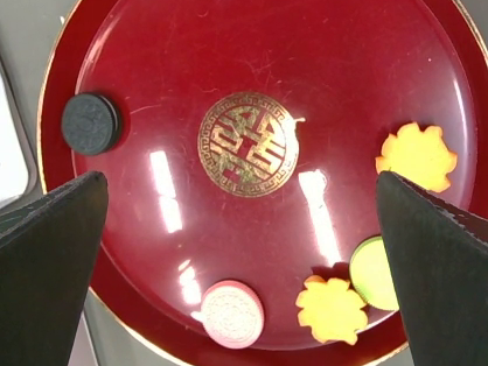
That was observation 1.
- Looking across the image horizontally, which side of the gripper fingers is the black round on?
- left
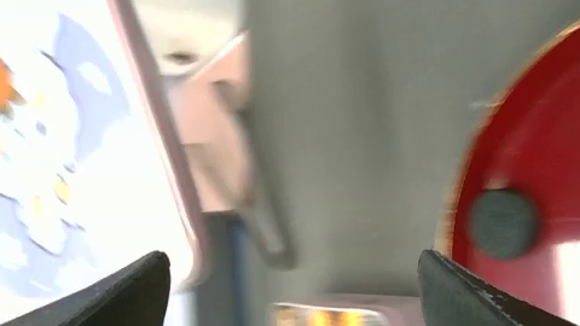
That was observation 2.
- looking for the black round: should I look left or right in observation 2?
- right
